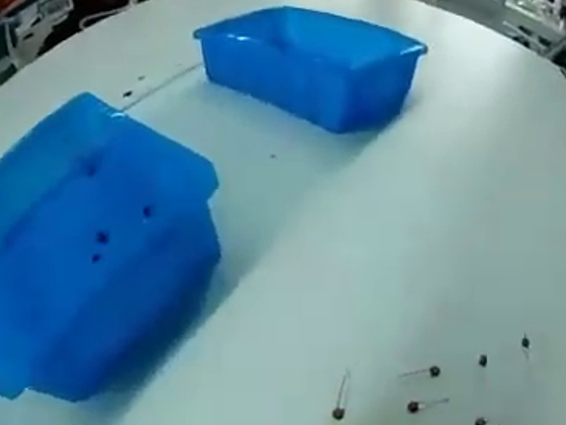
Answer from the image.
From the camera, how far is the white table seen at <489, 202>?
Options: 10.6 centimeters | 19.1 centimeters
19.1 centimeters
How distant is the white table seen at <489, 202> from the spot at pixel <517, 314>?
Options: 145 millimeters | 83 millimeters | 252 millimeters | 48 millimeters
83 millimeters
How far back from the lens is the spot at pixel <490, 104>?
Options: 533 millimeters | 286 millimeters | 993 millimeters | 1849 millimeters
286 millimeters
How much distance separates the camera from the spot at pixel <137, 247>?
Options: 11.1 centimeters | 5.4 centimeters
11.1 centimeters
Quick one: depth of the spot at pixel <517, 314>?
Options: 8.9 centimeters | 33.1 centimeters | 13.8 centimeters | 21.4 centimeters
13.8 centimeters
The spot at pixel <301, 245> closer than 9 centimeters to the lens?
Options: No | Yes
No
